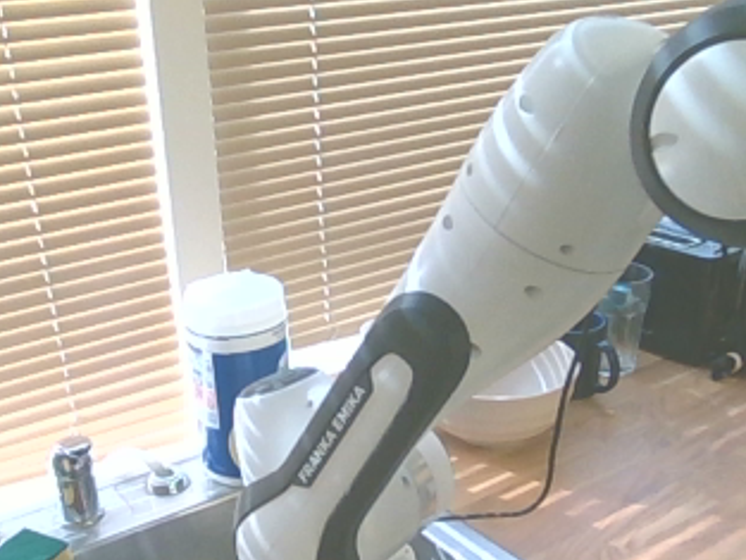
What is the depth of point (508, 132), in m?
0.505
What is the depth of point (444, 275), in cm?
53.4
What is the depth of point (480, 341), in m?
0.527
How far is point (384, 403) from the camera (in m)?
0.550
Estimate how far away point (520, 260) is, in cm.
51.3
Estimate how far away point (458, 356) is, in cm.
52.5
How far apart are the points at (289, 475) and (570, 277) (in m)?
0.213
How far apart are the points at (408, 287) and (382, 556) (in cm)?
20.2
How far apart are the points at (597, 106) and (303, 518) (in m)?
0.300
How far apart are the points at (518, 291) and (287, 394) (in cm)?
24.4
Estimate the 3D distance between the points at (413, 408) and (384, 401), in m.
0.019
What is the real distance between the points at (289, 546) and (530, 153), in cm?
28.5
